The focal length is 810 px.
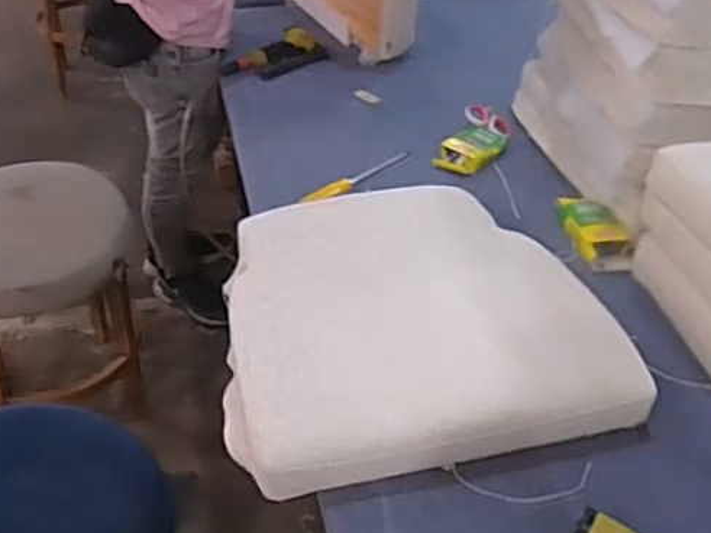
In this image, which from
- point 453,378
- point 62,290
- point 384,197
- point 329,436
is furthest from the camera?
point 62,290

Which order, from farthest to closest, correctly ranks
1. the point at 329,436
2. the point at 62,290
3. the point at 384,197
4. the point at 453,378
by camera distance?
the point at 62,290 > the point at 384,197 > the point at 453,378 > the point at 329,436

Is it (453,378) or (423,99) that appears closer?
(453,378)

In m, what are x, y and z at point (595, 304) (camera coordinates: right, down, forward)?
(0.329, 0.052, 1.146)

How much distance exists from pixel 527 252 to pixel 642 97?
1.082 ft

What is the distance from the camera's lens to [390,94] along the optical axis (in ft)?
6.20

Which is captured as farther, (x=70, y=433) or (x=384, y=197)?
(x=384, y=197)

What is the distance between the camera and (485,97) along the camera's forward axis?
1856 millimetres

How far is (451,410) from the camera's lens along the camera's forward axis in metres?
1.02

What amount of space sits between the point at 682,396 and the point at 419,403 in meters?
0.38

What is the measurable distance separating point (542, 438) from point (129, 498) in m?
0.60

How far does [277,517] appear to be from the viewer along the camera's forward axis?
1.98 meters

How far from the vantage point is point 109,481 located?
116.3 cm

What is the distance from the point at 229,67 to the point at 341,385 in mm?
1188

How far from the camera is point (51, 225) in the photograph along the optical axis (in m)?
1.77

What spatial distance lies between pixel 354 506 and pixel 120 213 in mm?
1109

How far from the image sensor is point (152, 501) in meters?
1.21

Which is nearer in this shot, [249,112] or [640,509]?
[640,509]

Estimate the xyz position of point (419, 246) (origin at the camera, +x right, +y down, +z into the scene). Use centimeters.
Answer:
(9.7, -3.1, 127.1)

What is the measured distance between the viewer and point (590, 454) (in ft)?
3.50

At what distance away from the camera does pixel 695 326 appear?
3.985 feet

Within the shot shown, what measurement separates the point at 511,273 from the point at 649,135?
356 millimetres

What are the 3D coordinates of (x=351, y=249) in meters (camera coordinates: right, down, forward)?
(-0.009, -0.027, 1.263)
